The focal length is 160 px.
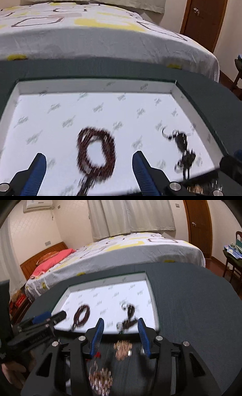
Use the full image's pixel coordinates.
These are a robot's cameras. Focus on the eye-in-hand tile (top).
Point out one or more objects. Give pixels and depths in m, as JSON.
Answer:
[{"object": "white tray", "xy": [2, 123], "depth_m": 0.173}]

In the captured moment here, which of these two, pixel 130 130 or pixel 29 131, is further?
pixel 130 130

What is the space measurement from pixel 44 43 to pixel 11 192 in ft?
1.616

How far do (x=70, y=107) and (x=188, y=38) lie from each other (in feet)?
2.451

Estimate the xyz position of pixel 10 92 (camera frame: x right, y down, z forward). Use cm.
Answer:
(-17.9, -1.3, 21.4)

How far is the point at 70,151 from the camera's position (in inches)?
7.47

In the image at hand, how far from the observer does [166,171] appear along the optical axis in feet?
0.641

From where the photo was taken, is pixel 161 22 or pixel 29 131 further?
pixel 161 22

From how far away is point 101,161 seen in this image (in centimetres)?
18.9

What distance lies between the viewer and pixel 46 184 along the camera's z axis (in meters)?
0.145

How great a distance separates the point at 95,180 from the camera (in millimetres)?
166

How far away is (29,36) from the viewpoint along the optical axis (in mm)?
429

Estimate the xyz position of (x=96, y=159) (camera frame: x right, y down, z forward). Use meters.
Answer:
(-0.029, 0.079, 0.189)

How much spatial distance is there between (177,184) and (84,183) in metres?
0.122

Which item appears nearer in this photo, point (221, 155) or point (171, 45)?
point (221, 155)

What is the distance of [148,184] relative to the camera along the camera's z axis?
8.2 cm

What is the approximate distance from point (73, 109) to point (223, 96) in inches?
18.89

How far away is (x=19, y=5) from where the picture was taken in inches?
53.73
